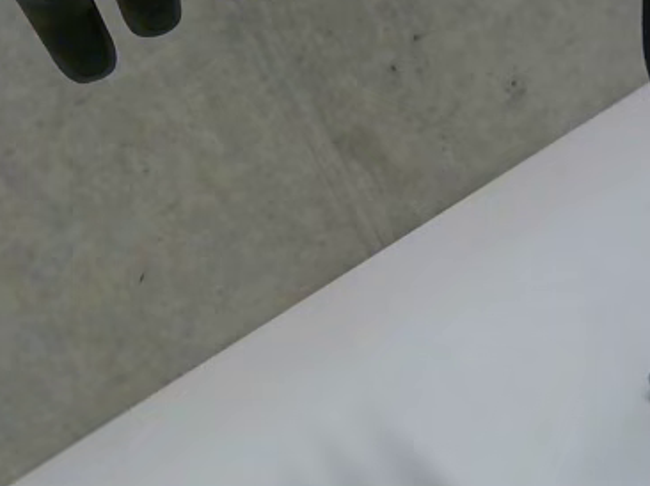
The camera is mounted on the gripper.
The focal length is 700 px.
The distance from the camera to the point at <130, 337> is 25.5in.
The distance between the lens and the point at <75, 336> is 25.0in.
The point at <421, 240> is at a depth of 26.4in.
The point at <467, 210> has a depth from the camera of 26.7in.
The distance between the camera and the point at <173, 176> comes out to 25.1in.
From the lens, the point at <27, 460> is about 25.1in away.
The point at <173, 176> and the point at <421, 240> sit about 9.5in from each other.
